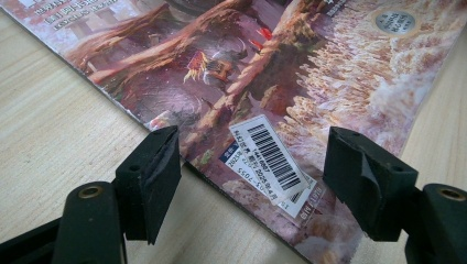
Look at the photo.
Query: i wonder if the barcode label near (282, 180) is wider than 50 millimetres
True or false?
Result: False.
